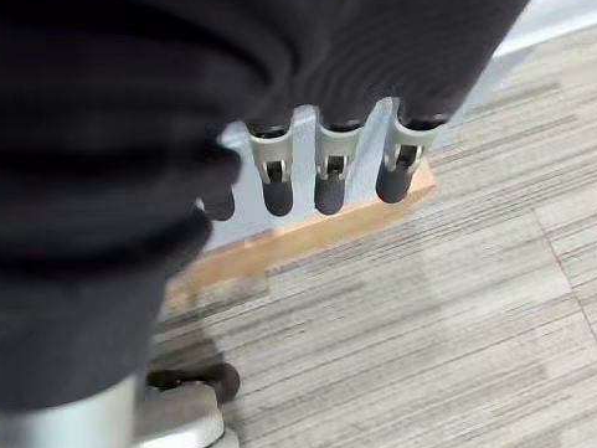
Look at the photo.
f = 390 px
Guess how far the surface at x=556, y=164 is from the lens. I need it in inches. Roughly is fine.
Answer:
Its depth is about 24in.
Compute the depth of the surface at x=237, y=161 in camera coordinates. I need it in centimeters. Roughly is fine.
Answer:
9cm, roughly.
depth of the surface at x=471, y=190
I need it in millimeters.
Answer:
587mm from the camera.
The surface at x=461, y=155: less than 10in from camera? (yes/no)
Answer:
No
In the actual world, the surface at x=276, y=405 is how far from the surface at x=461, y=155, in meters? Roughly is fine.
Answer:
~0.44m
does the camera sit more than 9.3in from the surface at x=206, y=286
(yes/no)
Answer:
Yes
